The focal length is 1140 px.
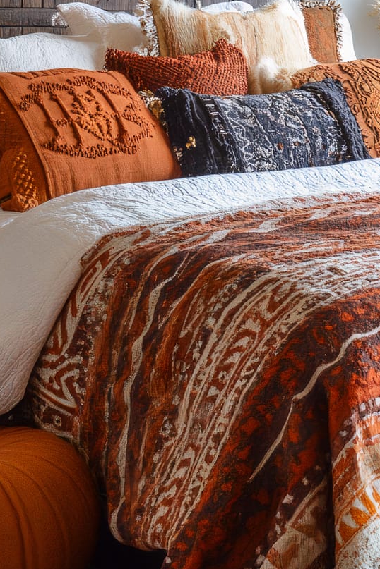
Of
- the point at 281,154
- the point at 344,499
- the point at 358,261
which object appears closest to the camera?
the point at 344,499

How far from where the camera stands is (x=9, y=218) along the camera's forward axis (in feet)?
8.81

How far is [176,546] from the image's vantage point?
1797 millimetres

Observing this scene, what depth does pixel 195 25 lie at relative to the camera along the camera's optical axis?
3.19 metres

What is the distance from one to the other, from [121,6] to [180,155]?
97cm

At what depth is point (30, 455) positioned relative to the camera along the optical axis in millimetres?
2150

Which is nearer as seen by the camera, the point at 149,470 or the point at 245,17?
the point at 149,470

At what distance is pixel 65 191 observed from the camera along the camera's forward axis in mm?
2675

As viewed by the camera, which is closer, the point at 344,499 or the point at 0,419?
the point at 344,499

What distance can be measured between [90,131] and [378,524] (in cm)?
141

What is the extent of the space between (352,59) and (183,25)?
655mm

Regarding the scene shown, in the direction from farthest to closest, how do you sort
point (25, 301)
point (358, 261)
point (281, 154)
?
point (281, 154)
point (25, 301)
point (358, 261)

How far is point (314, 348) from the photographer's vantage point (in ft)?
5.61

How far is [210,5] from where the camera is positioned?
3.59 meters

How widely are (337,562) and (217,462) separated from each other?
253mm

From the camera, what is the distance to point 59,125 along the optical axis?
2720 mm

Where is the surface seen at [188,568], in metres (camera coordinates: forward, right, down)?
(1.77, 0.00, 0.43)

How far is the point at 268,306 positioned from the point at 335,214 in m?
0.57

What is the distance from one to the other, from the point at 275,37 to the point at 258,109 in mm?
492

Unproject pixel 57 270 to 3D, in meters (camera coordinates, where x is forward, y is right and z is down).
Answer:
(2.26, -0.26, -0.03)

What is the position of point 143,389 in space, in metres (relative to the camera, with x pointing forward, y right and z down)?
(2.03, -0.08, 0.19)

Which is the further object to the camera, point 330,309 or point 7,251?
point 7,251

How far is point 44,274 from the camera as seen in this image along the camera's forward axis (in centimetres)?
228
